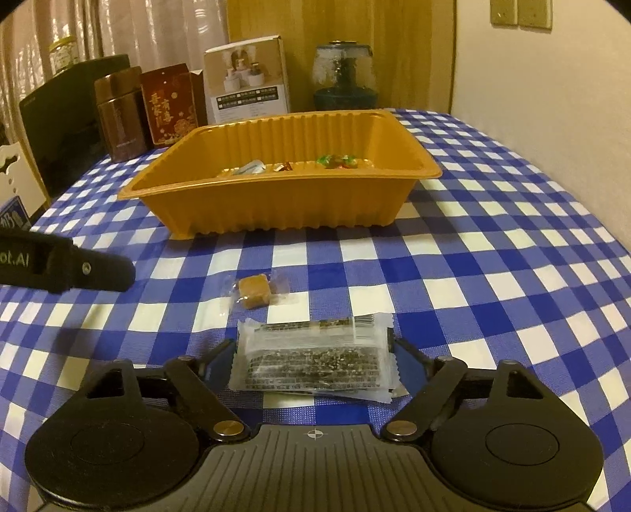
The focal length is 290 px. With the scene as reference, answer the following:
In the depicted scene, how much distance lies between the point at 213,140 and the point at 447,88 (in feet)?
1.882

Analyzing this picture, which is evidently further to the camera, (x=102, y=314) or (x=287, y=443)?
(x=102, y=314)

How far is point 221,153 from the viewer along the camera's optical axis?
0.375 m

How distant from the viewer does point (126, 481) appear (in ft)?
0.114

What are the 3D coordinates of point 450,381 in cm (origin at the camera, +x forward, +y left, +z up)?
(7.4, -3.9, -3.1)

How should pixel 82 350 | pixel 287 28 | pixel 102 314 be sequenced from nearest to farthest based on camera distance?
pixel 82 350
pixel 102 314
pixel 287 28

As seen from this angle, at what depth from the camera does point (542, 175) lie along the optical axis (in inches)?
13.52

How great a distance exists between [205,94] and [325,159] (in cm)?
36.9

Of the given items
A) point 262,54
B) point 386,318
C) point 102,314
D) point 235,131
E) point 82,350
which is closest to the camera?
point 386,318

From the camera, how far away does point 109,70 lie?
0.573 metres

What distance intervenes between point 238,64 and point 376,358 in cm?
50.1

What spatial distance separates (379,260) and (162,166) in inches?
9.56

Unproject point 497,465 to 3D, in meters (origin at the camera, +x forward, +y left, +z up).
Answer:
(0.040, -0.035, -0.037)

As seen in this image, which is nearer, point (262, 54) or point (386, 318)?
point (386, 318)

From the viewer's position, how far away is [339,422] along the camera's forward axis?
12.5 cm

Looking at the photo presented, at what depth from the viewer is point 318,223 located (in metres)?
0.257

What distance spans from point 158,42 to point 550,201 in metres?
1.650

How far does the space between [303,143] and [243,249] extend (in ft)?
0.652

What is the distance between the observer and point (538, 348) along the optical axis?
0.496ft

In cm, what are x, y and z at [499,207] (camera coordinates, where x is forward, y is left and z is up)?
(27.9, -20.7, 7.2)

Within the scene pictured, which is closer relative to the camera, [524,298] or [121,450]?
[121,450]

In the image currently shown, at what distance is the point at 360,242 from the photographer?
0.244 m

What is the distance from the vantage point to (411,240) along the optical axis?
243 mm
